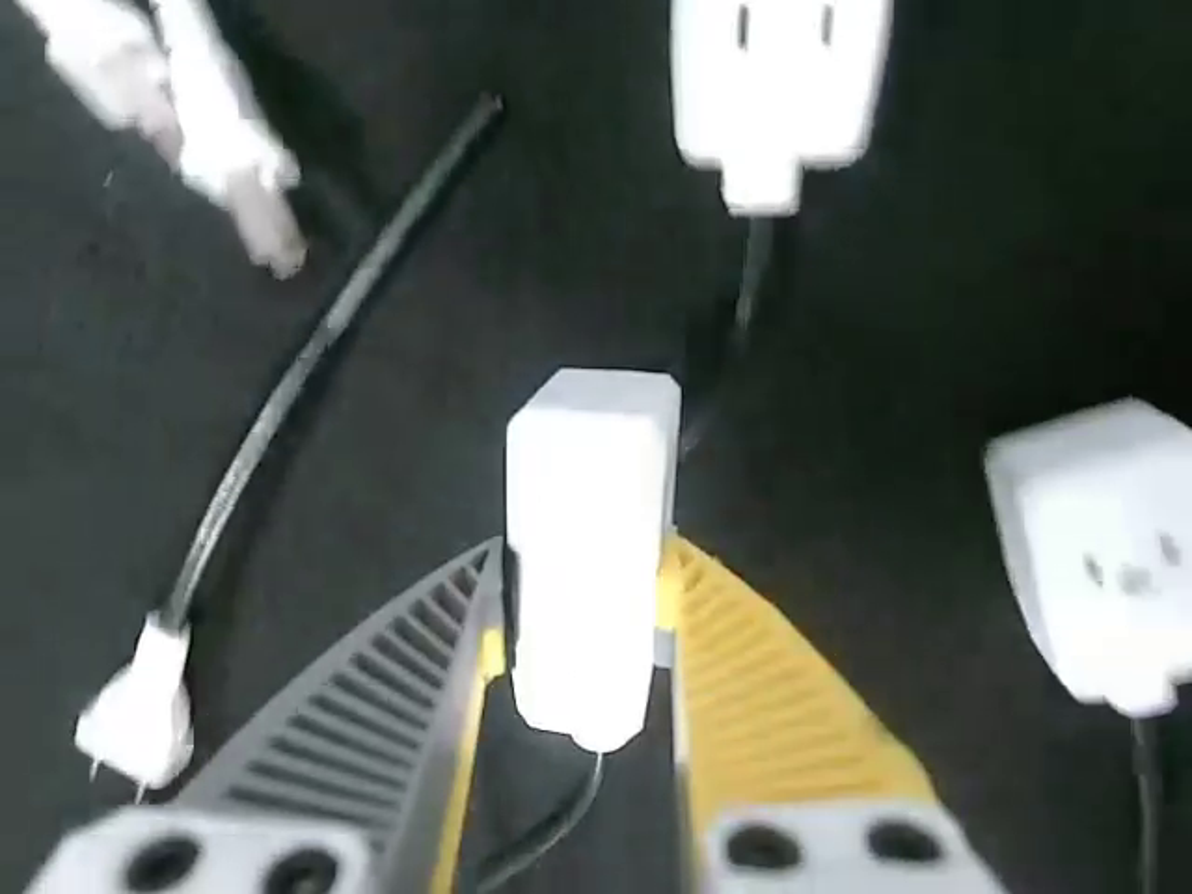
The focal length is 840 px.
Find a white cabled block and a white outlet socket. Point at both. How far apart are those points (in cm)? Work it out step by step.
White cabled block: pixel (587, 541), depth ~ 12.8 cm
White outlet socket: pixel (781, 84), depth ~ 14.5 cm
Offset across the image ~ 8.3 cm
Depth offset = 14.5 - 12.8 = 1.7 cm
Distance = sqrt(offset across the image**2 + depth offset**2) = sqrt(8.3**2 + 1.7**2) = 8.5 cm
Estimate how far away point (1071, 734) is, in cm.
19.3
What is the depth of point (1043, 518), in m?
0.158
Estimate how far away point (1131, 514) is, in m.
0.153
